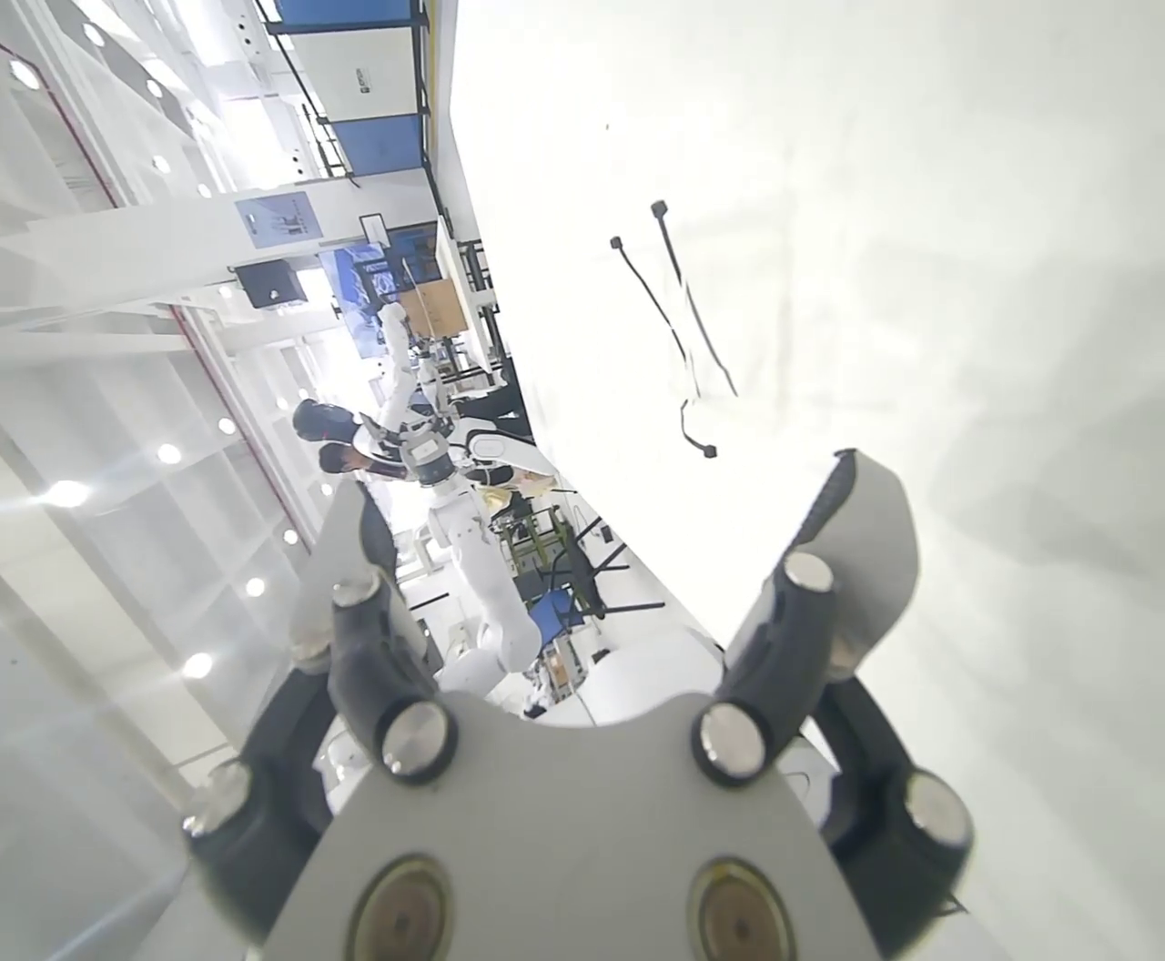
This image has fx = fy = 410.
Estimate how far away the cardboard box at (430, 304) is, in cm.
168.4
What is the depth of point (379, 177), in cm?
421.5
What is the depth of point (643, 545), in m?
0.421
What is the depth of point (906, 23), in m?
0.103
